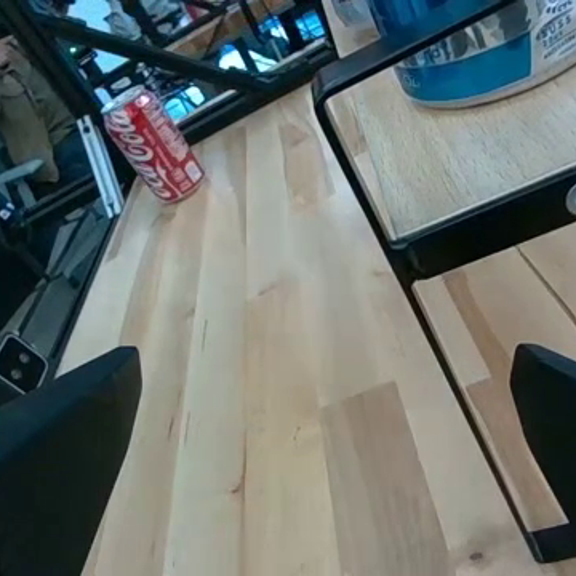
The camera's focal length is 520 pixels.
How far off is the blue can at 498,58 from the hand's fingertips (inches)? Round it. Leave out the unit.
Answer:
3
